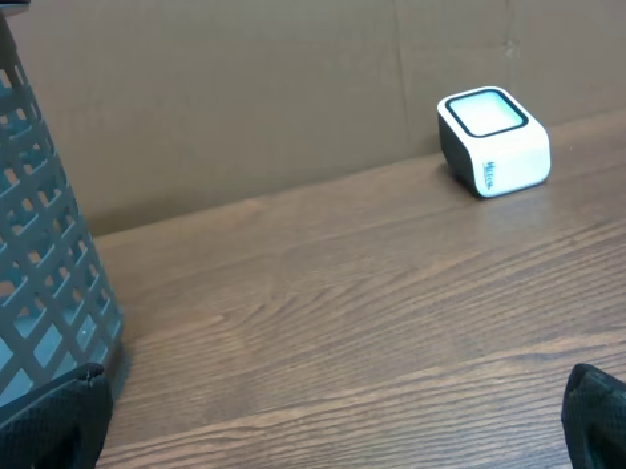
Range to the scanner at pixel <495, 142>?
45.2 cm.
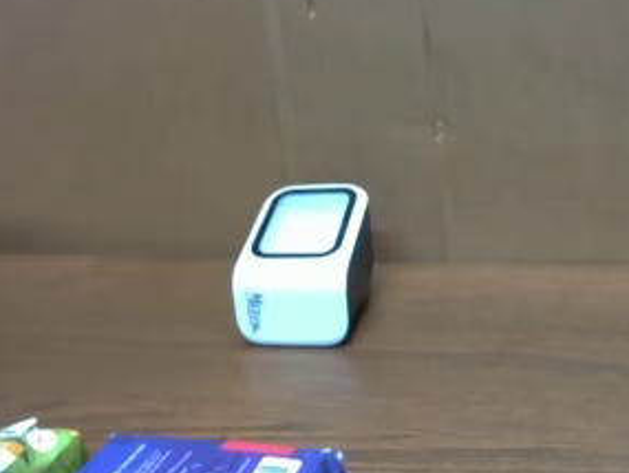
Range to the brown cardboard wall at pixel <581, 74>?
54.9 cm.
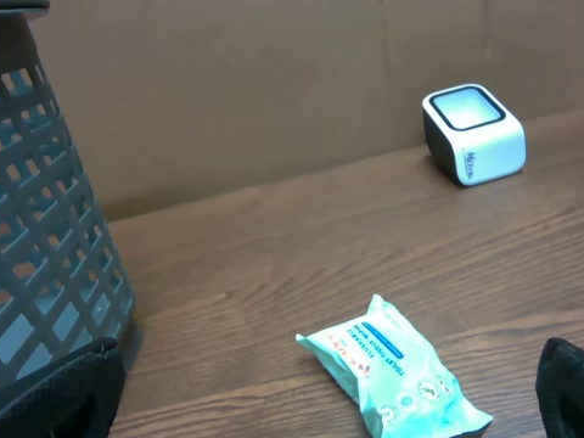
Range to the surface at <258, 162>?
63.0 cm.
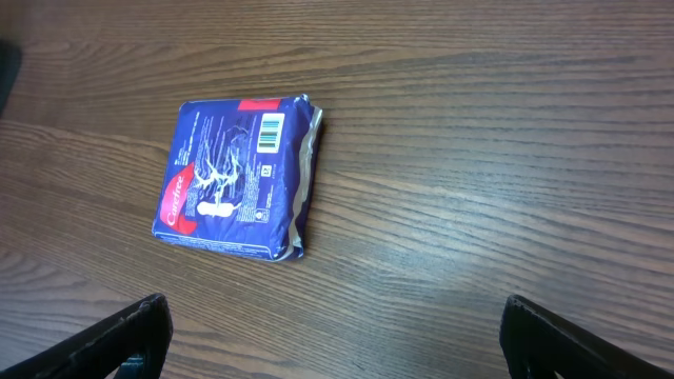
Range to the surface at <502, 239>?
25.0 cm.
